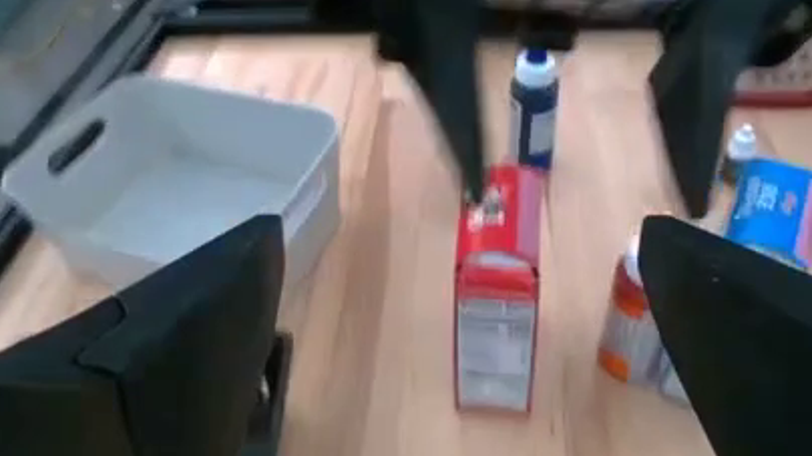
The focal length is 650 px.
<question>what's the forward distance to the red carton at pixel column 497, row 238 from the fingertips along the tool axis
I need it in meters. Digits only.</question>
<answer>0.162</answer>
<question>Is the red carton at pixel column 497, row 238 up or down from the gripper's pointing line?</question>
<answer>down</answer>
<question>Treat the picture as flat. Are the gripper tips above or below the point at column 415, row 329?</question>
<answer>Above.</answer>
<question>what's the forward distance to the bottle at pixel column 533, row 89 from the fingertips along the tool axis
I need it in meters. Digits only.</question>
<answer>0.344</answer>
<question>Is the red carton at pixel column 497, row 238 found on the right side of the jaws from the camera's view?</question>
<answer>Yes.</answer>
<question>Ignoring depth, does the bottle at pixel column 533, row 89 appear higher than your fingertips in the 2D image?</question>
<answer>Yes.</answer>
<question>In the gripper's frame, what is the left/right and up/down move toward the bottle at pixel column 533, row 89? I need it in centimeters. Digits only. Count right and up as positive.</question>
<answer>[7.7, -6.9]</answer>
